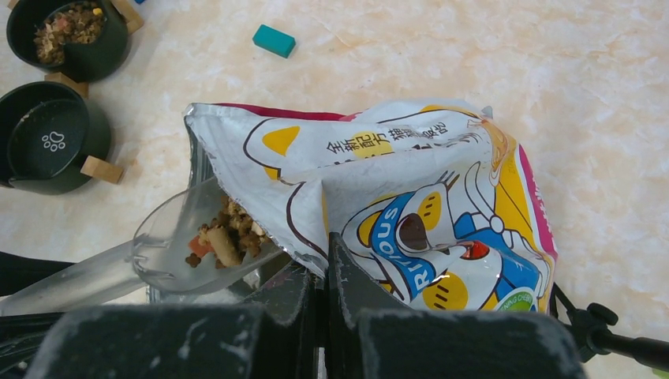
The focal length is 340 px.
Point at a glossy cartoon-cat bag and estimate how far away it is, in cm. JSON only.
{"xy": [402, 175], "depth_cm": 17.5}
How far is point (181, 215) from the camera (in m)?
0.202
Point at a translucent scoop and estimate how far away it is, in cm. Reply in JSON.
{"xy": [145, 262], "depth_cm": 19.0}
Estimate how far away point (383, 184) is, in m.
0.169
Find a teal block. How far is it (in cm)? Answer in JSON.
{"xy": [274, 41], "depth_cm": 43.4}
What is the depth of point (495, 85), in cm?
41.7
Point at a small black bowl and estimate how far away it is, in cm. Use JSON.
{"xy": [54, 126], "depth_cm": 40.9}
